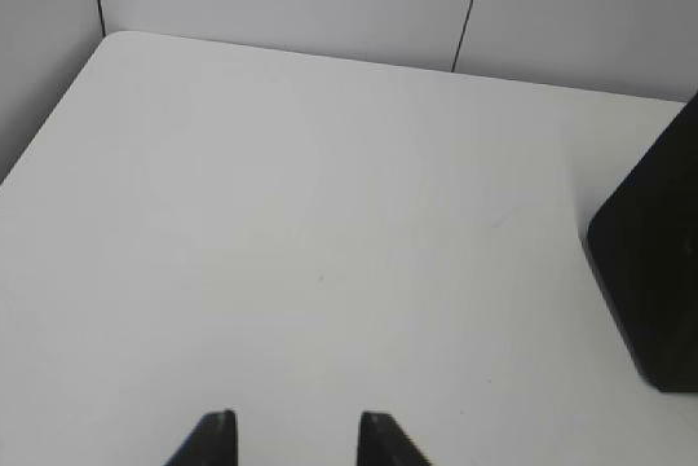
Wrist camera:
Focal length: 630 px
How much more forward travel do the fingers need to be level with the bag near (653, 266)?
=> Looks like 28.7 cm.
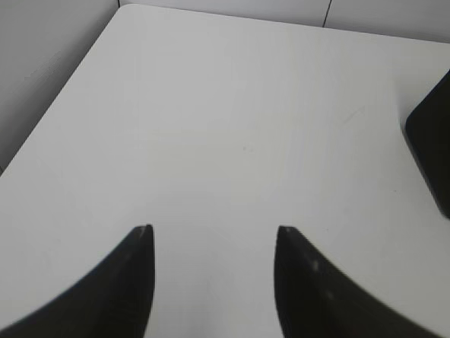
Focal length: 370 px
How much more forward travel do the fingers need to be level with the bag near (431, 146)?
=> Looks like 29.6 cm.
